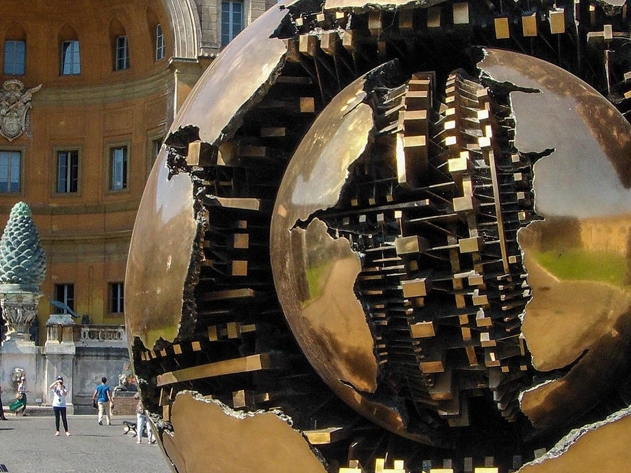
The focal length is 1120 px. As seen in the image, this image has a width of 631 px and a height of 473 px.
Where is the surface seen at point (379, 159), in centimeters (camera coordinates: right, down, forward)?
(27, -33, 481)

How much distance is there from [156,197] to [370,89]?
51.3 inches

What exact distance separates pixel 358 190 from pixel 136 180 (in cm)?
3783

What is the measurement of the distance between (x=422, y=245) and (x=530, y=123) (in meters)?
0.67

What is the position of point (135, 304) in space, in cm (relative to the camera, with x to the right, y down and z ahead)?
(-90, 34, 558)

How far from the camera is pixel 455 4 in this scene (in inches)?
197

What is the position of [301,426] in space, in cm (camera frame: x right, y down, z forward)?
(-7, 87, 512)

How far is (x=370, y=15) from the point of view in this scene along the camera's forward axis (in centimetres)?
509

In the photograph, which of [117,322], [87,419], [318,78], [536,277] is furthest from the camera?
[117,322]

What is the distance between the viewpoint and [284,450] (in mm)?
4874

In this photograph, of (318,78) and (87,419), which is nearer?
(318,78)

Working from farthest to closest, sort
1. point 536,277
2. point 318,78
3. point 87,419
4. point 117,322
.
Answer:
1. point 117,322
2. point 87,419
3. point 318,78
4. point 536,277

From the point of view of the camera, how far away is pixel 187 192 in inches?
211

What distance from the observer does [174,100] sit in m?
39.1

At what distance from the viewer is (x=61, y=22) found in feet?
143

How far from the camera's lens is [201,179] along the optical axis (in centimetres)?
536

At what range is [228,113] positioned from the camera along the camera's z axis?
535 centimetres

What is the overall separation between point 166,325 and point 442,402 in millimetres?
1411

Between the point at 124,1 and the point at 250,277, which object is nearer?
the point at 250,277

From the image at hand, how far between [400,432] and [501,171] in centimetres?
122

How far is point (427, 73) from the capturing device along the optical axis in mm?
5002

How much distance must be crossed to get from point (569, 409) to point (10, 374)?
2788 centimetres

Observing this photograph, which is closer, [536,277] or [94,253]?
[536,277]
